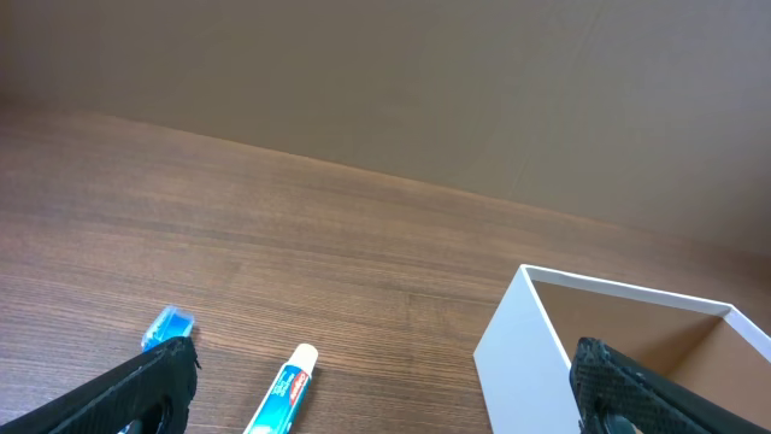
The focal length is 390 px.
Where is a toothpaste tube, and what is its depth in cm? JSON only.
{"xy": [283, 392], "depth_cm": 24.5}
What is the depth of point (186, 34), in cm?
51.5
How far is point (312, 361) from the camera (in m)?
0.274
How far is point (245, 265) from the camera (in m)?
0.364
